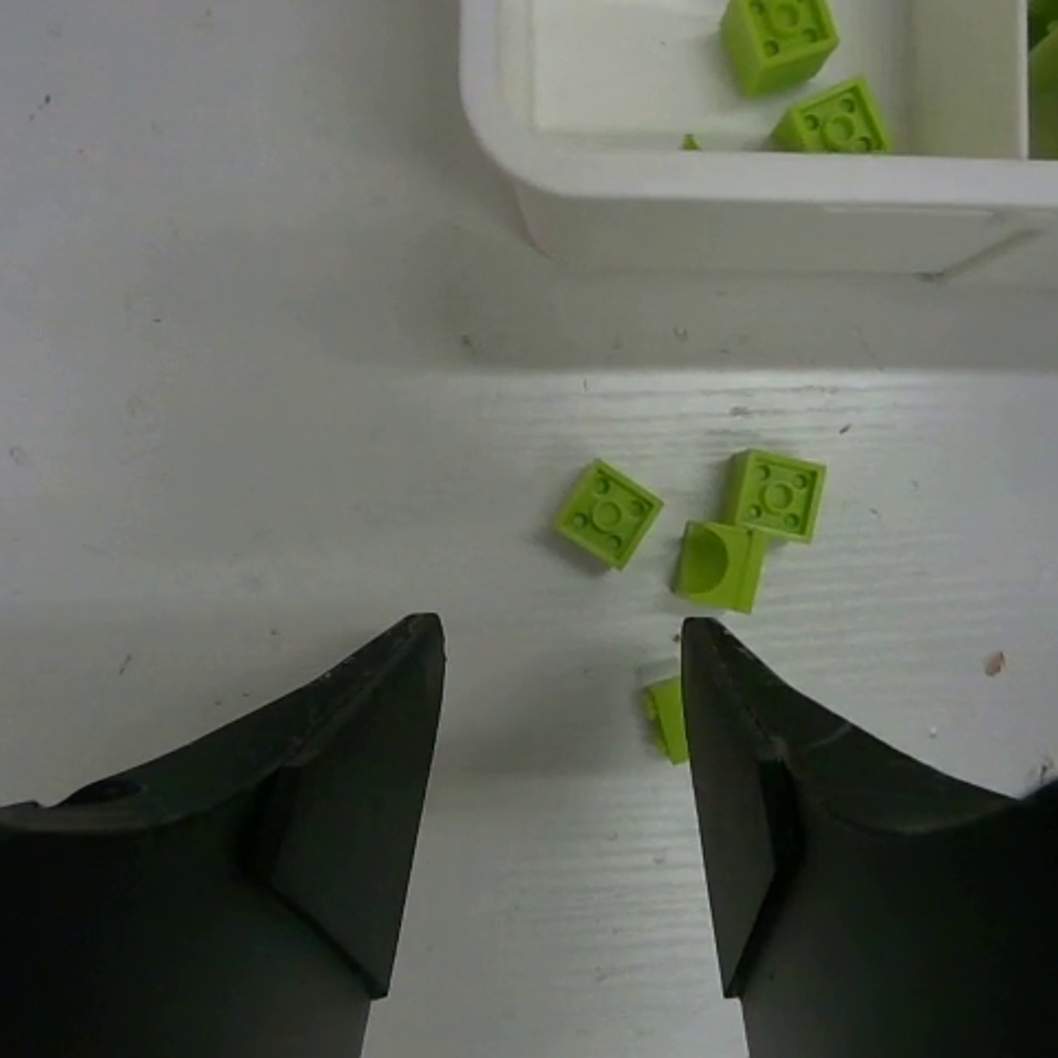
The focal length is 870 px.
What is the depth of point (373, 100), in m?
0.171
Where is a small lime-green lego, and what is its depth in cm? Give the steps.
Location: (609, 512)
Opposite edges: (573, 491), (641, 535)
Size in the image = √((641 − 573)² + (535 − 491)²) = 81 px
True size ≈ 1.6 cm
Depth = focal length × true size ÷ size in the image = 870 × 1.6 ÷ 81 = 17.2 cm
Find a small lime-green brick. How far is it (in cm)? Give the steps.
Location: (662, 695)
Opposite edges: (661, 681), (671, 762)
Size in the image = √((671 − 661)² + (762 − 681)²) = 82 px
True size ≈ 1.6 cm
Depth = focal length × true size ÷ size in the image = 870 × 1.6 ÷ 82 = 17.0 cm
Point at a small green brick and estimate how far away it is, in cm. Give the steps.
Location: (774, 490)
Opposite edges: (727, 485), (818, 504)
Size in the image = √((818 − 727)² + (504 − 485)²) = 93 px
True size ≈ 1.8 cm
Depth = focal length × true size ÷ size in the image = 870 × 1.8 ÷ 93 = 16.8 cm
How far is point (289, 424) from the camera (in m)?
0.170
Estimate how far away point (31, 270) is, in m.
0.164
